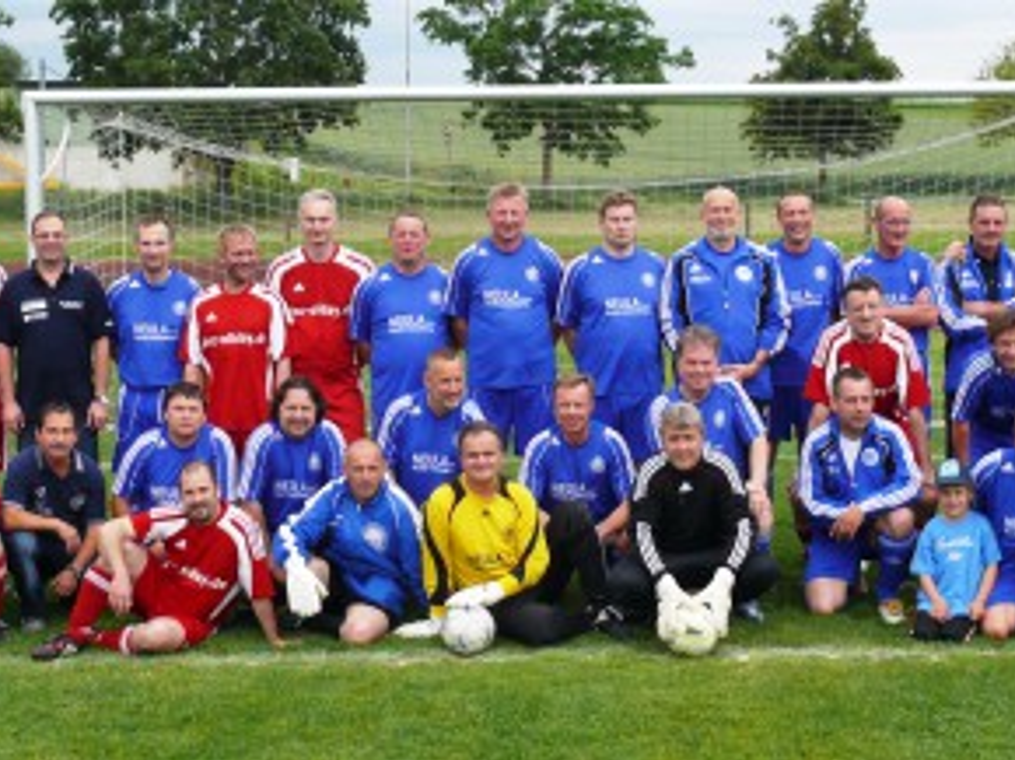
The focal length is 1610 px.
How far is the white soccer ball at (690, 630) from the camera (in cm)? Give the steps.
Opposite edges: (693, 603), (693, 656)
Physical size ≈ 17.9 cm
Size in pixels = 656 - 603 = 53 px
Depth = focal length * physical size / size in pixels = 1610 * 17.9 / 53 = 543.8 cm
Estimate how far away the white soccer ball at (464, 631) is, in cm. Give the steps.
Opposite edges: (439, 632), (496, 632)
Physical size ≈ 19.7 cm
Size in pixels = 496 - 439 = 57 px
Depth = focal length * physical size / size in pixels = 1610 * 19.7 / 57 = 556.4 cm
